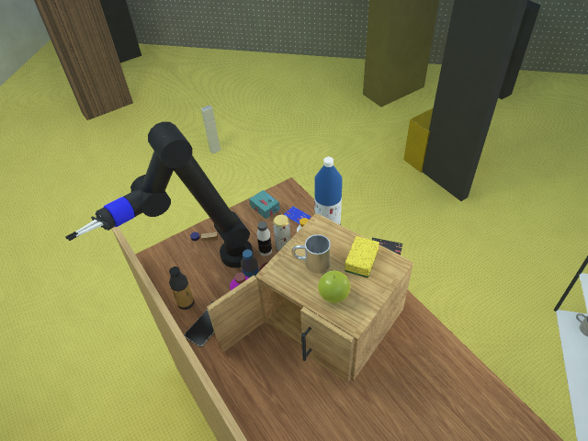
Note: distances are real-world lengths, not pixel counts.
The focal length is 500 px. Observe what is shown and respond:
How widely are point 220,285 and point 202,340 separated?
20.3 centimetres

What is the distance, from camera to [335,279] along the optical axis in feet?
4.015

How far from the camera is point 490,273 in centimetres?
260.0

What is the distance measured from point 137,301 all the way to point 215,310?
4.707 feet

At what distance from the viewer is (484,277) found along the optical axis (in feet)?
8.472

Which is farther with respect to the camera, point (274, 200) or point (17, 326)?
point (17, 326)

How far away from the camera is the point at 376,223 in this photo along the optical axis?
2.867m

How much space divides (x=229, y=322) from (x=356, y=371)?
368mm

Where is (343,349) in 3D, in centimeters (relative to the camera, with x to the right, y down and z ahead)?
(12.3, 32.3, 124.5)

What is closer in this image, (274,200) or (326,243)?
(326,243)

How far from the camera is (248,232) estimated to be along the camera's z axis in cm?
156.2

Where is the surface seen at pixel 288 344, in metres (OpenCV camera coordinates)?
(-0.015, 0.361, 1.444)

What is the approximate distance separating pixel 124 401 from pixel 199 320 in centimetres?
99.0

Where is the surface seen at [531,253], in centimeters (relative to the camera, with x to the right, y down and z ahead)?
(127.7, 17.5, 267.8)

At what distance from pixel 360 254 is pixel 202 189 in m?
0.462

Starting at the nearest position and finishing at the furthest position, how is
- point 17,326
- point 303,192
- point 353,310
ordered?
point 353,310, point 303,192, point 17,326

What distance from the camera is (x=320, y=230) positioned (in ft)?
4.707

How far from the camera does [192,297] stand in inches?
60.37

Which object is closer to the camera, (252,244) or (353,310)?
(353,310)

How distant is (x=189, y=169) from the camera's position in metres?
1.292

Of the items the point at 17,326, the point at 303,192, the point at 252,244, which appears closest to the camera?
the point at 252,244

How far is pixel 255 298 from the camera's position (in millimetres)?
1384

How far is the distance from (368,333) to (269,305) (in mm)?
324
